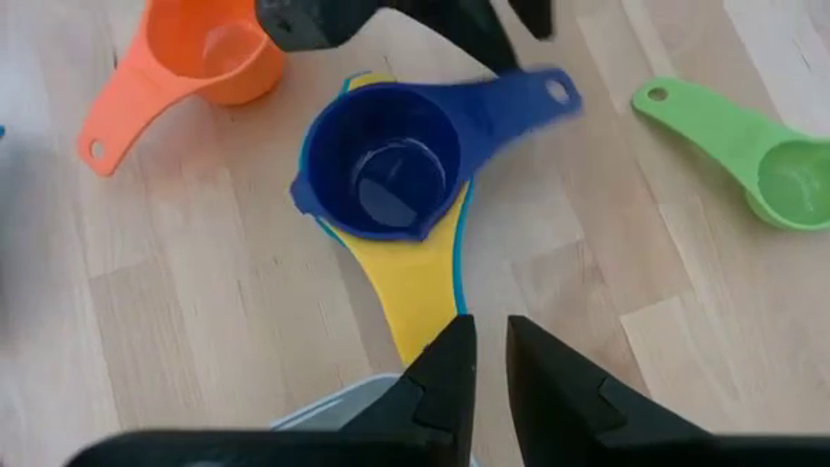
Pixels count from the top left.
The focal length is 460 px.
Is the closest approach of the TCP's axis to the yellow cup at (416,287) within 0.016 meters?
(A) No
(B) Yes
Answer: (A)
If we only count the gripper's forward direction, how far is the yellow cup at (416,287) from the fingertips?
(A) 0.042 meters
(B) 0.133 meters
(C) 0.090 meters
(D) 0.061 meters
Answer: (C)
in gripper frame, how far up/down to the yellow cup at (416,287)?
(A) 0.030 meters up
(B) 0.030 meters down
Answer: (B)
